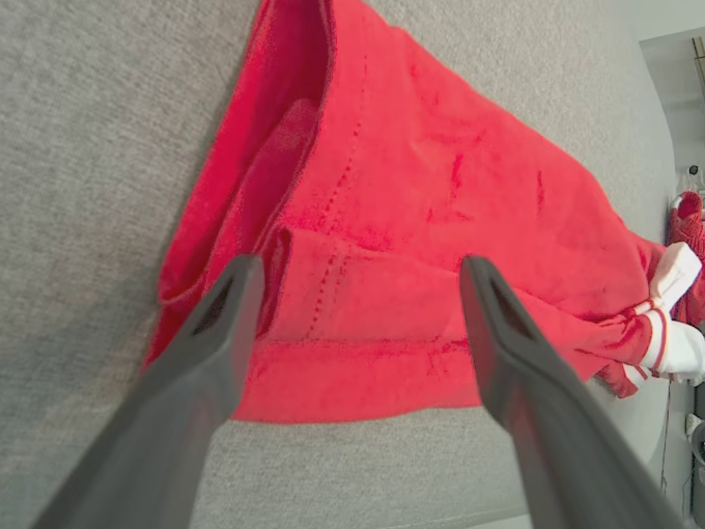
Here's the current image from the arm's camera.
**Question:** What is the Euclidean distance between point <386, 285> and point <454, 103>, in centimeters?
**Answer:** 7.0cm.

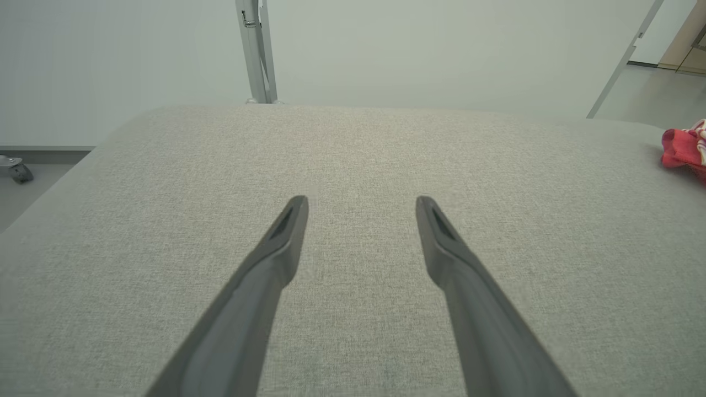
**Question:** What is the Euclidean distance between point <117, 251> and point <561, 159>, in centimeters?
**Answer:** 48.7cm.

